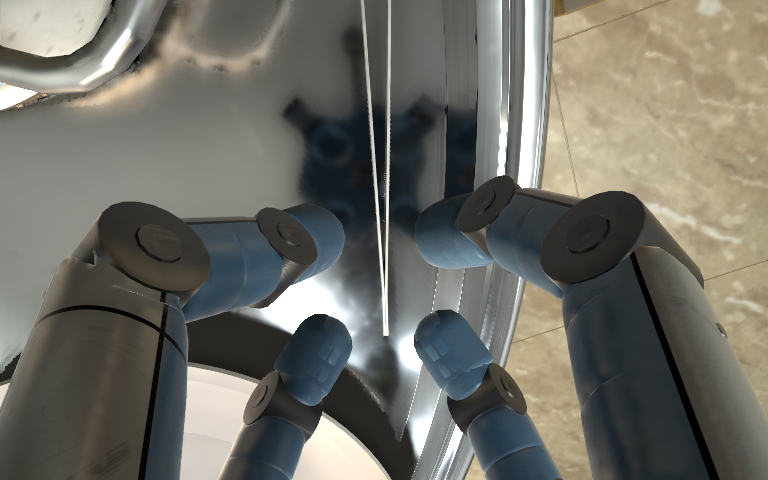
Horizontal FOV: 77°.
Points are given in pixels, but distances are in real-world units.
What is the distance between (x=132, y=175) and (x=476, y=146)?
132mm

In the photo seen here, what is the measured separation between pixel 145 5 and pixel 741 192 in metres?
1.216

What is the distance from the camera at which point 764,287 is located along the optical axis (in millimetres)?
1095

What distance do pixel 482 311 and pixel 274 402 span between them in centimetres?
11.1

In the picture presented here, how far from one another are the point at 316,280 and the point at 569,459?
128.9cm

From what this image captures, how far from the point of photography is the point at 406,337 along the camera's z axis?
0.711 feet

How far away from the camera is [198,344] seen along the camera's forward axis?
21.2 centimetres

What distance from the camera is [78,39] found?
0.507ft

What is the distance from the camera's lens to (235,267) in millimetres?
84

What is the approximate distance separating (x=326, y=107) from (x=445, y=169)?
5.2 centimetres

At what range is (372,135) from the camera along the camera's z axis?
0.174 meters

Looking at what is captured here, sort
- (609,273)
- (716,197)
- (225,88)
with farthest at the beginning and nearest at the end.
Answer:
(716,197)
(225,88)
(609,273)

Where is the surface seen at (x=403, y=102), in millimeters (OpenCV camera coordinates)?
(7, -52, 180)

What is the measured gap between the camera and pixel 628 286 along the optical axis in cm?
6.2

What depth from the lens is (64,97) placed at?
173 mm

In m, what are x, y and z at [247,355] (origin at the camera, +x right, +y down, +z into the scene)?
(-0.061, 0.052, 0.216)

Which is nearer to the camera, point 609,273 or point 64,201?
point 609,273

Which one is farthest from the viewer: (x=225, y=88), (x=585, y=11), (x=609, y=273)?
(x=585, y=11)

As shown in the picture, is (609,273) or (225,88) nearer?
(609,273)

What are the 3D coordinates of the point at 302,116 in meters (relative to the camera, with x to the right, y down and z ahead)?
(-0.031, -0.046, 0.180)

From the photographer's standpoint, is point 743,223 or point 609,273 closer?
point 609,273

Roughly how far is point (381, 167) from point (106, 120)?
0.103m

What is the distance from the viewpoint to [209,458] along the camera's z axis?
22.9 cm
